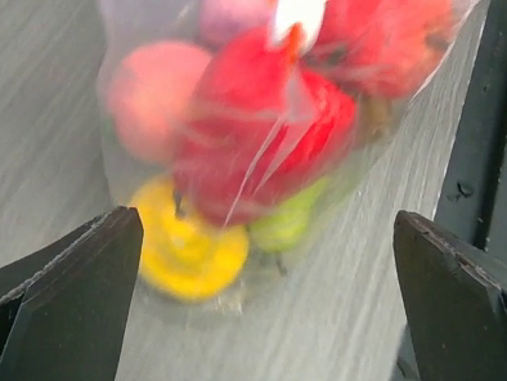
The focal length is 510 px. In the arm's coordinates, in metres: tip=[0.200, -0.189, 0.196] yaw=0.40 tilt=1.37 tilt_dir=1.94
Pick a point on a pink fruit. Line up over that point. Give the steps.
Pink fruit: pixel (155, 80)
Spot straight below the gripper: (222, 330)
Gap right in the image ≈ -0.047 m
Gap up in the image ≈ 0.105 m
Image right, in the arm's axes = (cos(yaw), sin(yaw)) = (cos(0.40), sin(0.40)) = (0.921, 0.389)
Image up, in the arm's axes = (-sin(yaw), cos(yaw)) = (-0.389, 0.921)
Move = gap right × image right + gap up × image up = -0.047 × (0.921, 0.389) + 0.105 × (-0.389, 0.921) = (-0.084, 0.078) m
New position = tip + move = (0.200, -0.189) + (-0.084, 0.078) = (0.116, -0.111) m
Length of the move = √((-0.084)² + 0.078²) = 0.115 m
Lined up already (within 0.02 m)? 0.115 ≥ 0.02, so no
